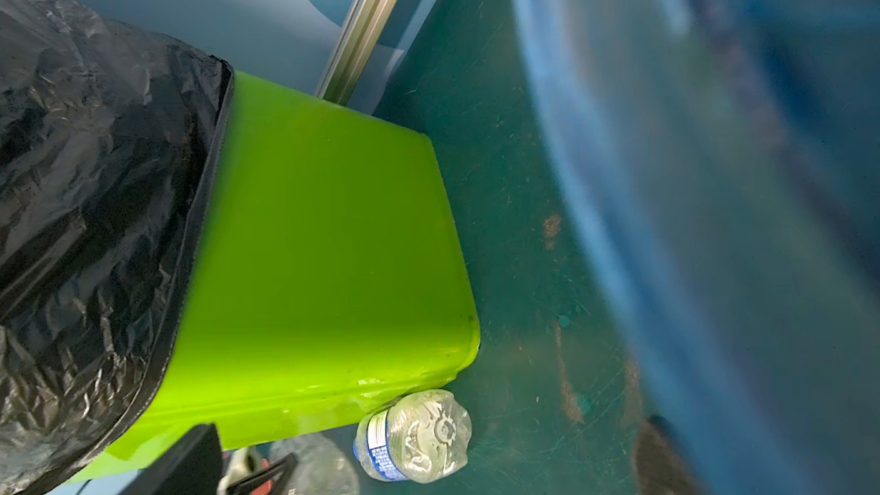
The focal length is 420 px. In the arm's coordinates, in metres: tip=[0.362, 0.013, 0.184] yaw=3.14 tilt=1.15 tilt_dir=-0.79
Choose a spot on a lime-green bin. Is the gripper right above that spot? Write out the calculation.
Lime-green bin: pixel (330, 317)
Where the gripper would land: (747, 374)
Error right in the picture ≈ -0.172 m
Error up in the picture ≈ 0.025 m
Picture right, in the arm's axes = (cos(yaw), sin(yaw)) = (cos(3.14), sin(3.14)) = (-1.000, 0.002)
Picture up, in the arm's axes = (-sin(yaw), cos(yaw)) = (-0.002, -1.000)
Move = error right * picture right + error up * picture up = -0.172 * (-1.000, 0.002) + 0.025 * (-0.002, -1.000) = (0.172, -0.025) m
Target = tip + move = (0.362, 0.013) + (0.172, -0.025) = (0.534, -0.012) m
Length of the move = sqrt(0.172^2 + (-0.025)^2) = 0.174 m
Lined up (within 0.02 m)? 0.174 >= 0.02, so no
